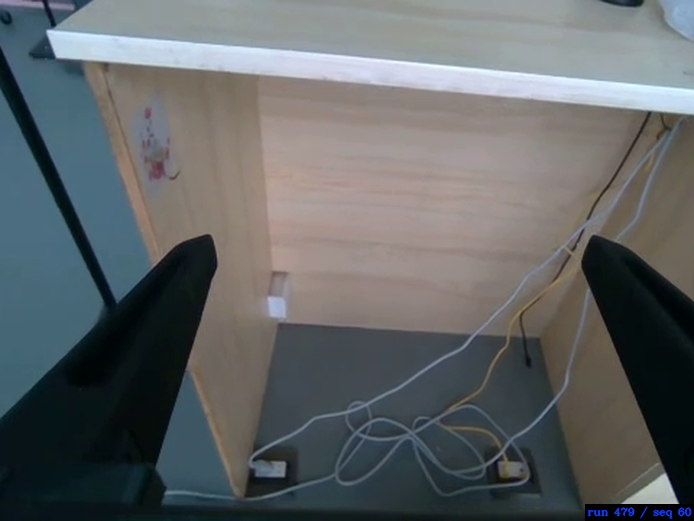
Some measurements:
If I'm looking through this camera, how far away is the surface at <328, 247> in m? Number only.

1.136

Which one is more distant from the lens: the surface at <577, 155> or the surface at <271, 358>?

surface at <271, 358>

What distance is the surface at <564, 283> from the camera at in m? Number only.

1.165

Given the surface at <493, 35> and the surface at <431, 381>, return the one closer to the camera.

surface at <493, 35>

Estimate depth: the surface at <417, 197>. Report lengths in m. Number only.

1.023

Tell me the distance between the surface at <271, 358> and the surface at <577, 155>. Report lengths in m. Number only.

0.861

